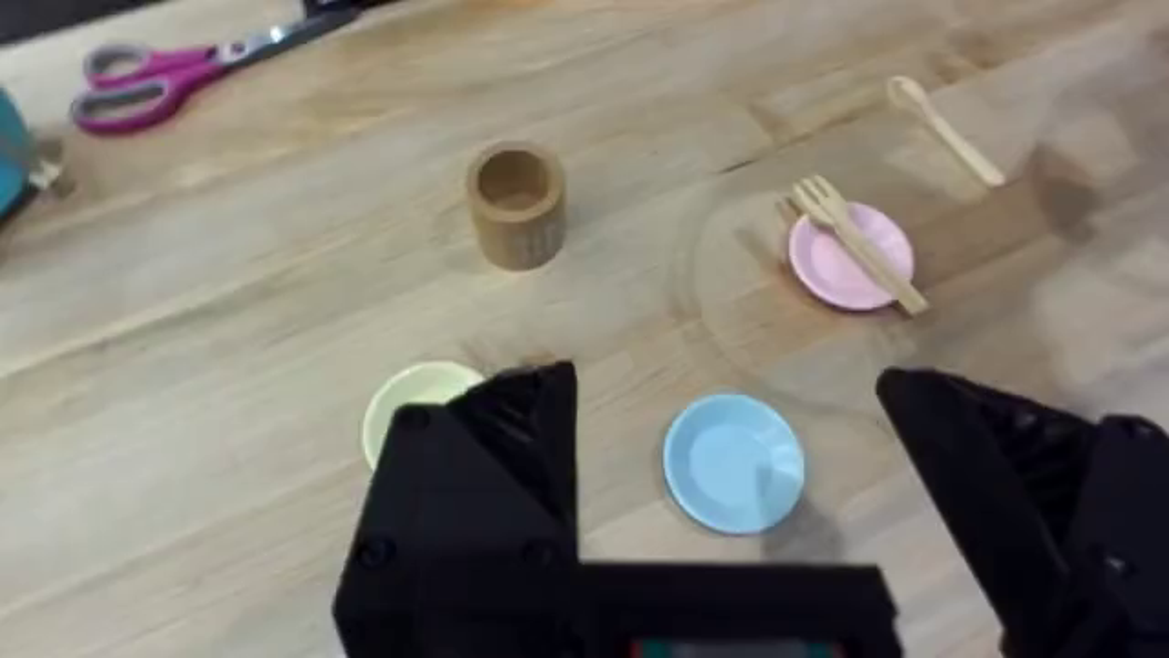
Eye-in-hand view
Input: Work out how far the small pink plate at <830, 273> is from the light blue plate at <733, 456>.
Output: about 14 centimetres
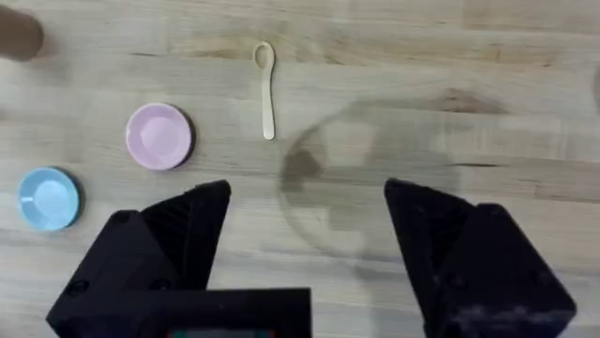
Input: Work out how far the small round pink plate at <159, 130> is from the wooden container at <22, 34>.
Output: about 19 centimetres
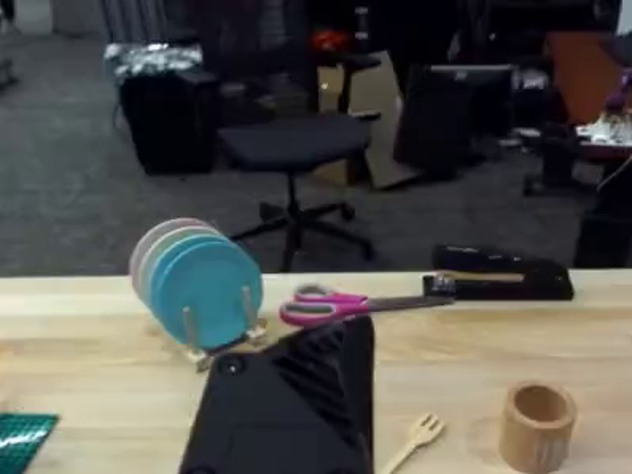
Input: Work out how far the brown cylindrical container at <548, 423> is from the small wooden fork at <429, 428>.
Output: about 12 centimetres
